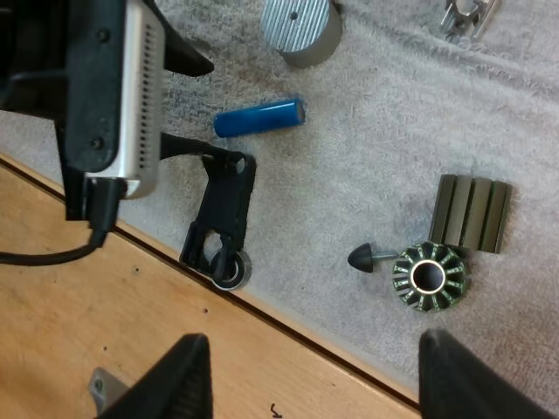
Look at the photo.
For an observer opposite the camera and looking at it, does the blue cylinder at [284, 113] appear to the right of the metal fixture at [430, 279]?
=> yes
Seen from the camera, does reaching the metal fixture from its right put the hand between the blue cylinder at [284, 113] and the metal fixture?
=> no
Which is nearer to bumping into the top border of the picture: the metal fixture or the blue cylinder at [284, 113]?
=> the blue cylinder
